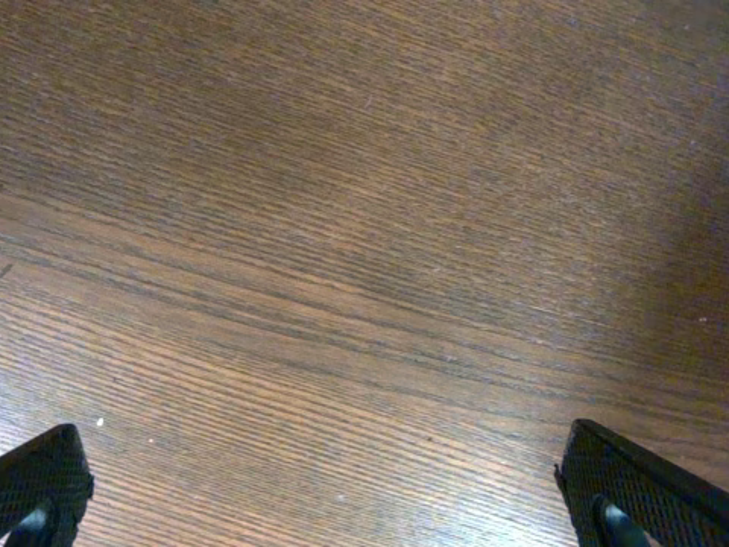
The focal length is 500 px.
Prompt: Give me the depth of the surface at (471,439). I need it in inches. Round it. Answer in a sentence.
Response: Along the camera's viewing axis, the surface at (471,439) is 7 in out.

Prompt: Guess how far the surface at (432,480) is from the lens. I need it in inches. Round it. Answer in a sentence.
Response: The image puts the surface at (432,480) at a depth of 7 in.

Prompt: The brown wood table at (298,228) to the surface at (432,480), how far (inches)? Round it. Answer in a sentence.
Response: The distance from the brown wood table at (298,228) to the surface at (432,480) is 4 in.

